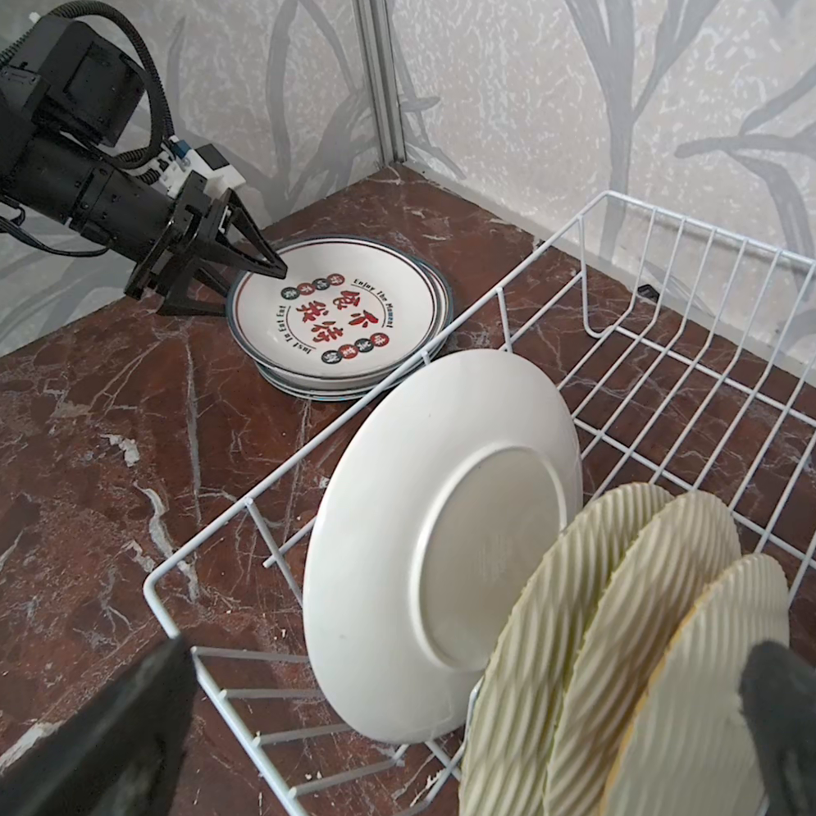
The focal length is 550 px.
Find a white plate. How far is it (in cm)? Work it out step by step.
Pixel: (330, 325)
Edge pixels: (259, 363), (409, 257)
Span in the image = √((409 − 259)² + (363 − 257)²) = 184 px
Physical span ≈ 18.9 cm
Depth = focal length × physical span / span in the image = 550 × 18.9 / 184 = 56.5 cm
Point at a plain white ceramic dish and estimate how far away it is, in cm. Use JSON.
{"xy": [450, 499], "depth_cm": 26.8}
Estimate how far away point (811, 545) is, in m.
0.382
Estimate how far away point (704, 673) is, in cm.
19.8
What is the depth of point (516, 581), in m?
0.302
